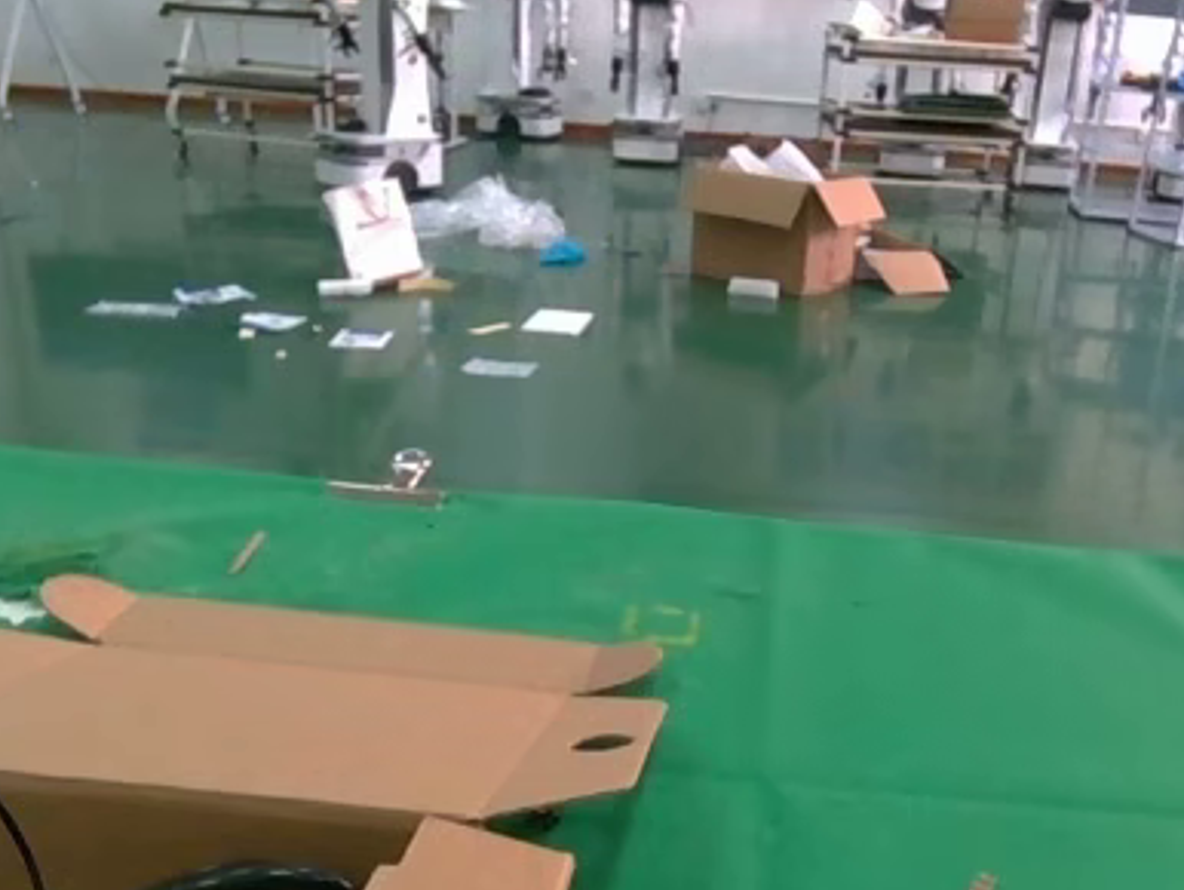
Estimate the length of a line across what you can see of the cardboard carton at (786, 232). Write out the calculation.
Real size ≈ 56.1 cm
Edge pixels: (695, 225), (856, 239)
Size in the image = √((856 − 695)² + (239 − 225)²) = 162 px
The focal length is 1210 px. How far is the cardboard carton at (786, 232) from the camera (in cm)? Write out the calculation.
Depth = focal length × real size / size in the image = 1210 × 56.1 / 162 = 419.0 cm
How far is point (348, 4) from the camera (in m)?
4.593
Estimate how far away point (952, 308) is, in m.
4.051
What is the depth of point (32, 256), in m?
3.929
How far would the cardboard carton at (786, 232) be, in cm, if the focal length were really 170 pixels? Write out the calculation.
Depth = focal length × real size / size in the image = 170 × 56.1 / 162 = 58.9 cm
